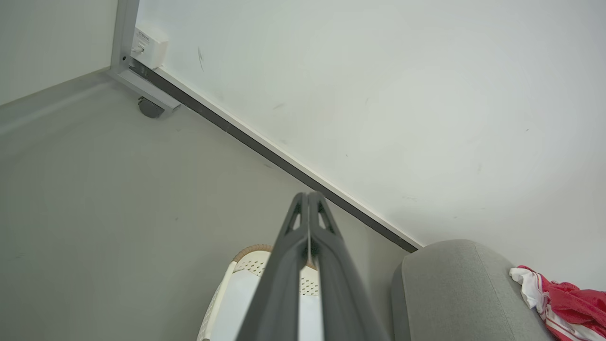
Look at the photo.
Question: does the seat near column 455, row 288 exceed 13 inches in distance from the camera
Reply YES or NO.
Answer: YES.

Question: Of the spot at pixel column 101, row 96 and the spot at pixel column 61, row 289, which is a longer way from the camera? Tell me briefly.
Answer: The spot at pixel column 101, row 96 is more distant.

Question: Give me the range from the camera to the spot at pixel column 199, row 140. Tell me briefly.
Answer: I'd say 28 inches.

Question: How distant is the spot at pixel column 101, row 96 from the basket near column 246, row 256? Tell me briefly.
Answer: 24 inches

